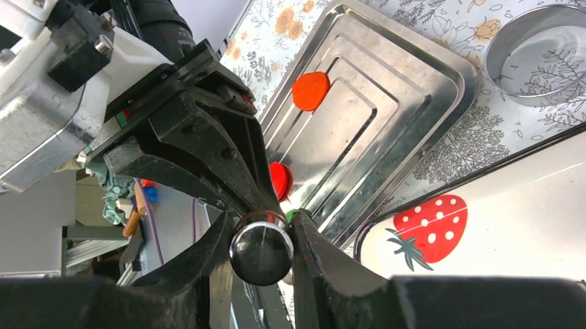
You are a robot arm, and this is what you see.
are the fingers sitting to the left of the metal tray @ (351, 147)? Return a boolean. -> true
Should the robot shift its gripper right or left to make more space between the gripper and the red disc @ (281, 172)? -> left
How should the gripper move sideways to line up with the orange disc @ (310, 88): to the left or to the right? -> right
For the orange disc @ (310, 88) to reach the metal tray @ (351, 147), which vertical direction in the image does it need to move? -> down
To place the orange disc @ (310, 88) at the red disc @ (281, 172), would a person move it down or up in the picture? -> down
